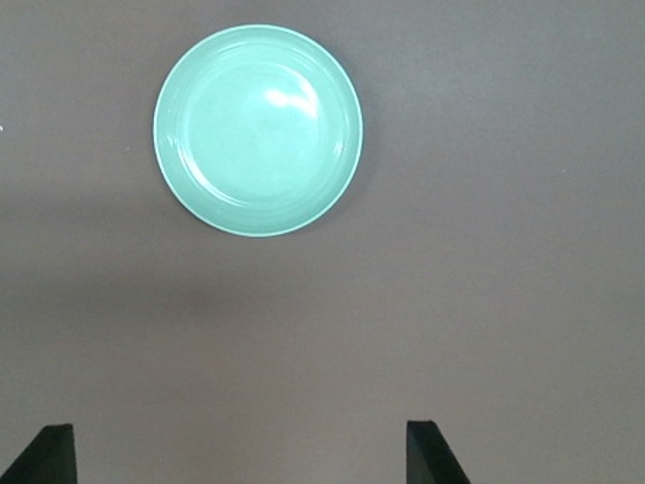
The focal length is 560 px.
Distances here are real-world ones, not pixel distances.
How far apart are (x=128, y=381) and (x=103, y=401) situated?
1.49 inches

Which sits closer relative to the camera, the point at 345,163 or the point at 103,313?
the point at 345,163

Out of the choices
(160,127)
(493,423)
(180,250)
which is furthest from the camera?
(493,423)

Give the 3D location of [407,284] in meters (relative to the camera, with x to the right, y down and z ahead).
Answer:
(0.086, 0.043, 0.587)

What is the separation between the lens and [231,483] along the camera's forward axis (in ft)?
2.056

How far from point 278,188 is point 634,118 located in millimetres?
351

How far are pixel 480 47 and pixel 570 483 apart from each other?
475 mm

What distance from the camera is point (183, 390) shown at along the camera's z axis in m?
0.602

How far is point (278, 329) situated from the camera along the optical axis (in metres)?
0.592

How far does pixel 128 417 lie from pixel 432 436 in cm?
54.6

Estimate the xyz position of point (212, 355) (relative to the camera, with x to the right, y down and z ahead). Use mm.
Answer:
(-117, 121, 595)

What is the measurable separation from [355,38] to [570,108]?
0.218 metres

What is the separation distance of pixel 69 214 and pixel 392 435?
41.6 centimetres

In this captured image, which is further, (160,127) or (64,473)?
(160,127)

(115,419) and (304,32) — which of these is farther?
(115,419)

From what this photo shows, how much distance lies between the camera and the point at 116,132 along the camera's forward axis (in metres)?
0.543

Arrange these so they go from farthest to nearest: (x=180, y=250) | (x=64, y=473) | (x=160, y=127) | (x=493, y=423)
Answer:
(x=493, y=423) > (x=180, y=250) > (x=160, y=127) > (x=64, y=473)

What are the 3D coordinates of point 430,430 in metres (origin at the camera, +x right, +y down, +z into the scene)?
(0.027, 0.047, 0.143)

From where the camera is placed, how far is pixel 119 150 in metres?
0.547

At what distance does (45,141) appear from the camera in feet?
1.777

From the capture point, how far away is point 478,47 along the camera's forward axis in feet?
1.776

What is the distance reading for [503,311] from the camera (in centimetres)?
59.6

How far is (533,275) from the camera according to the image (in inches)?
23.19
